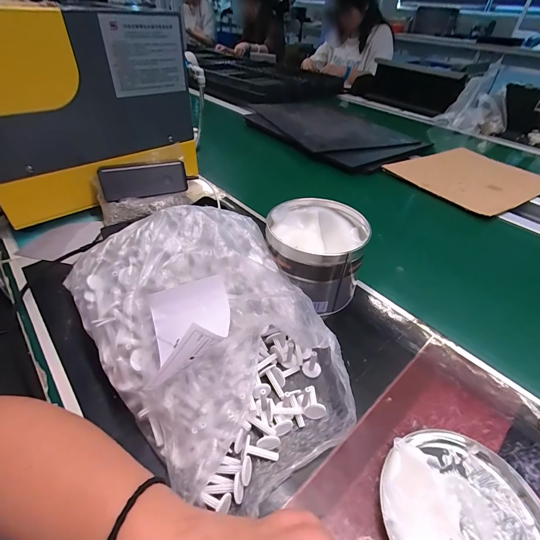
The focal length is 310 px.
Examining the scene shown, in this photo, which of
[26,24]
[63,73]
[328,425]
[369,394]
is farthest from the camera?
[63,73]

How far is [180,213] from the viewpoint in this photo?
0.359 m

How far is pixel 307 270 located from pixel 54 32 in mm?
516

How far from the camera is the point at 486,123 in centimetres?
108.4

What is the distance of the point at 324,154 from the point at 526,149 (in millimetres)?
782

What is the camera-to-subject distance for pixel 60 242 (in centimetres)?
48.2

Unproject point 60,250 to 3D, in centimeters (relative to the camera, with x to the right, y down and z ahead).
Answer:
(-31.6, -2.9, 46.7)

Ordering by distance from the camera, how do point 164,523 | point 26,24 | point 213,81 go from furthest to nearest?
point 213,81 → point 26,24 → point 164,523

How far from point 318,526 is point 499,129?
4.515 ft

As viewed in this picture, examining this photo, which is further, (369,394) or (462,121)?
(462,121)

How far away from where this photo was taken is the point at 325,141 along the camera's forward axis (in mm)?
812

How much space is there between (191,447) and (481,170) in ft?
3.024

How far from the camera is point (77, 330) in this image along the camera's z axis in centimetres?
36.5

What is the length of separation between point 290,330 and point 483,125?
1202mm

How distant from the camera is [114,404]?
304 mm

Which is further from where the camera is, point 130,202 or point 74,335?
point 130,202

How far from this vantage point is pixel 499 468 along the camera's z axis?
0.895 ft

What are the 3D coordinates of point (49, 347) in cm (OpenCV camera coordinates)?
(-25.4, 8.9, 35.8)

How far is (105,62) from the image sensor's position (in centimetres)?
50.5

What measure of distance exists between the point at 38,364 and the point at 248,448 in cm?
25.0

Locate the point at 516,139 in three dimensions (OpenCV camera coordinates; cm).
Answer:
(87.8, -46.6, 110.3)

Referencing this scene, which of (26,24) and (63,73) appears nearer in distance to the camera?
(26,24)

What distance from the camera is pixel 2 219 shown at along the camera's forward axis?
0.514 metres
